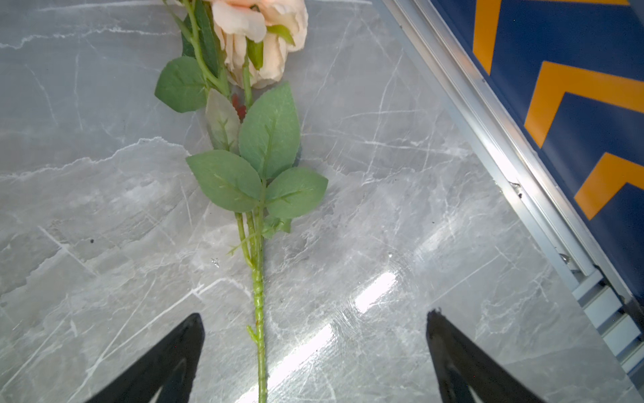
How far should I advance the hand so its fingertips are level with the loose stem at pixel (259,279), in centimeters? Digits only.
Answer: 5.0
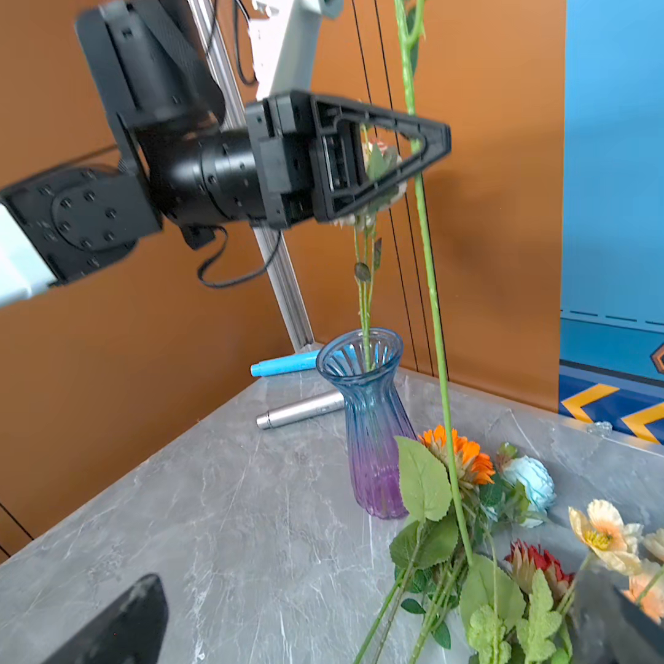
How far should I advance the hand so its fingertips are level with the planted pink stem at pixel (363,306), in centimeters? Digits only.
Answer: 41.5
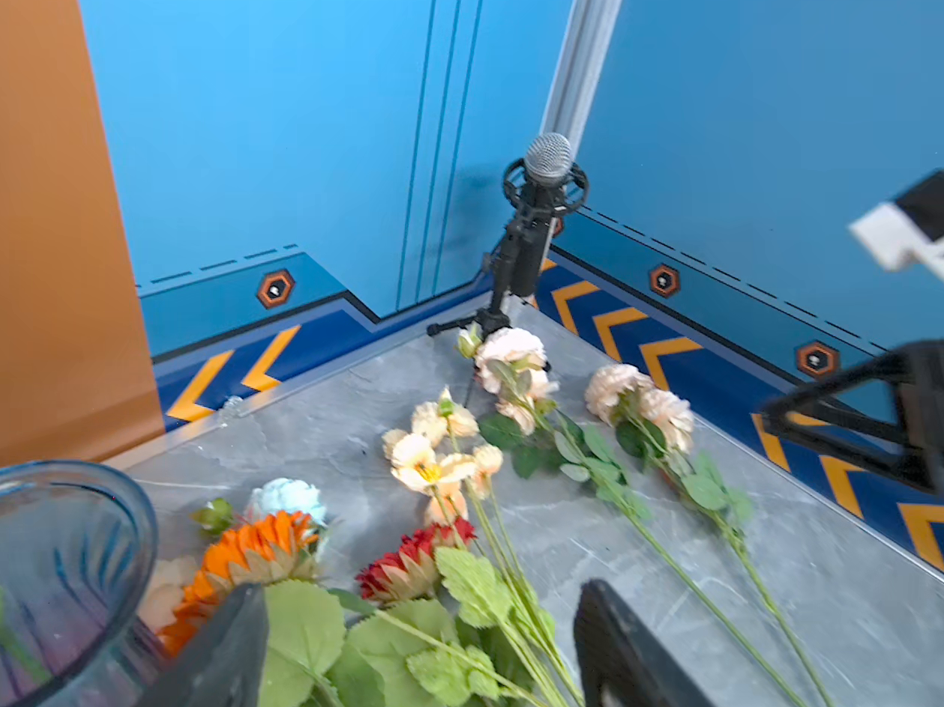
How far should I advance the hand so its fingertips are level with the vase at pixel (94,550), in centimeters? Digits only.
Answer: 9.1
